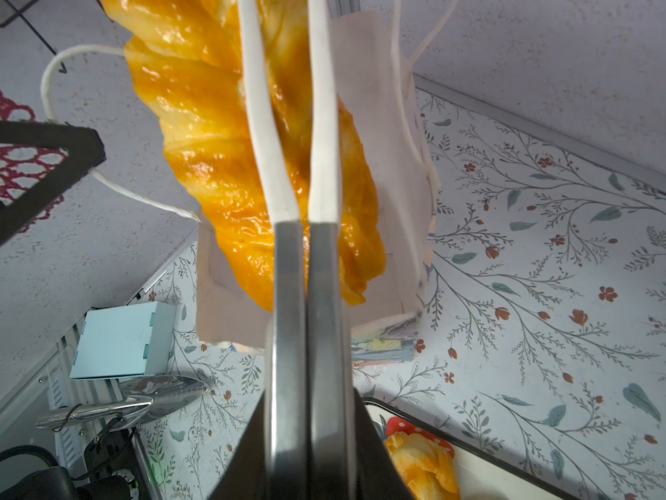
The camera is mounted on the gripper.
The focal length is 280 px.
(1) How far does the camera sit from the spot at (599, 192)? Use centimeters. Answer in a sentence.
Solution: From the lens, the spot at (599, 192) is about 37.9 centimeters away.
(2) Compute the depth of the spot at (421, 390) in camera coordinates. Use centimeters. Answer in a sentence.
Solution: The spot at (421, 390) lies at roughly 34.5 centimeters from the camera.
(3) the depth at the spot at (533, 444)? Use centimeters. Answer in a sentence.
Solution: The z-distance from the camera to the spot at (533, 444) is 30.7 centimeters.
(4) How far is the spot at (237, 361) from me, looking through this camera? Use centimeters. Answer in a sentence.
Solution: Along the camera's viewing axis, the spot at (237, 361) is 41.1 centimeters out.
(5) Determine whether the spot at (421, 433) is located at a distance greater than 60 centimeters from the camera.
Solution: No.
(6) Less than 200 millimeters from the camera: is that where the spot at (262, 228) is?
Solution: Yes.
